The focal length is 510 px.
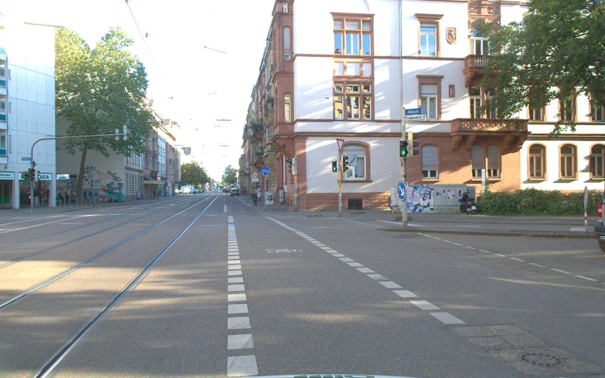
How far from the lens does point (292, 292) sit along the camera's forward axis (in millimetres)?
7359

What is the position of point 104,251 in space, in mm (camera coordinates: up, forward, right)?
(-1593, 12991, -5180)

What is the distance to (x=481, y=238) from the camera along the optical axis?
1476 centimetres

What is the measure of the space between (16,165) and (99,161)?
64.0ft

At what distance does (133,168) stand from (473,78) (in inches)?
2055

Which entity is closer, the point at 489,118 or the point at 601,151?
the point at 489,118

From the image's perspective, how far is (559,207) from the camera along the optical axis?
26.2 meters

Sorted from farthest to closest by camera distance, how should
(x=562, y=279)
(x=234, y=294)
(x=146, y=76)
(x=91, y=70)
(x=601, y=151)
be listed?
(x=146, y=76) → (x=91, y=70) → (x=601, y=151) → (x=562, y=279) → (x=234, y=294)

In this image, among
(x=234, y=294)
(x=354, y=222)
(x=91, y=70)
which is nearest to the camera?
(x=234, y=294)

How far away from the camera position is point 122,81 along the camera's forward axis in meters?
57.9

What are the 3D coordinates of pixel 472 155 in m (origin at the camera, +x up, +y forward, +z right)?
(1.96, 34.85, 11.31)

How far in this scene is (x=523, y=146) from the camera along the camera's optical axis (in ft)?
116

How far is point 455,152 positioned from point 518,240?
20813 millimetres

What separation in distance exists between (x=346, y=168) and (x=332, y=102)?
7051 millimetres

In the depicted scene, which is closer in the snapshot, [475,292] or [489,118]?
[475,292]

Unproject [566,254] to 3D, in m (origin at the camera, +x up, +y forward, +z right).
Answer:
(-1.48, 11.56, 5.89)

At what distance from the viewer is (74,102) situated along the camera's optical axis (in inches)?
2111

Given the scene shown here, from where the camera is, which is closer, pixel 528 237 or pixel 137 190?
pixel 528 237

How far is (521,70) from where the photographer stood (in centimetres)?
3173

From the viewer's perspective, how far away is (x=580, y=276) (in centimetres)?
890

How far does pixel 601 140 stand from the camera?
36.4 m

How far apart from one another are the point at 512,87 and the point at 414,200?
26.3 feet

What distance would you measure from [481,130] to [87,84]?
4280 centimetres
